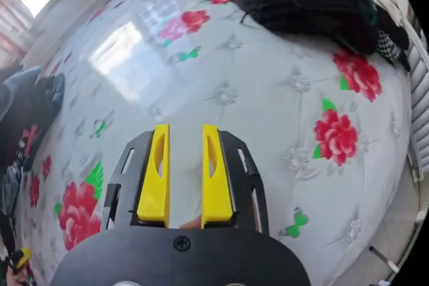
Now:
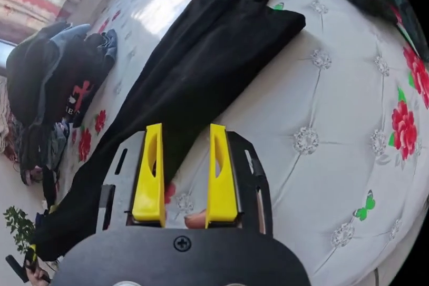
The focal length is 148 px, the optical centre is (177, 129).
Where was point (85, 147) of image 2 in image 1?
[34, 193]
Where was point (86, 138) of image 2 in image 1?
[35, 183]
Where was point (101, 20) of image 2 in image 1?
[54, 62]
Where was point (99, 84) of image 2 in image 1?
[45, 130]
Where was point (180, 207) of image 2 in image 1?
hidden
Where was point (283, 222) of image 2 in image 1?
hidden
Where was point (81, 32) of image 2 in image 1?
[32, 76]
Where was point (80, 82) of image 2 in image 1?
[29, 126]
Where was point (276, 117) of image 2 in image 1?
[185, 156]
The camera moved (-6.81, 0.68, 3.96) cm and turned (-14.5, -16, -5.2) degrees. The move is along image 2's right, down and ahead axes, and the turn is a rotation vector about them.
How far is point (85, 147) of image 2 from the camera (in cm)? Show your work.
Match in image 1: (34, 193)
Lens distortion: too large to triangulate
Estimated depth ≈ 59.4 cm
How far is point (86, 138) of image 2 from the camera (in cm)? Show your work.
Match in image 1: (35, 183)
Lens distortion: too large to triangulate
Estimated depth ≈ 60.1 cm
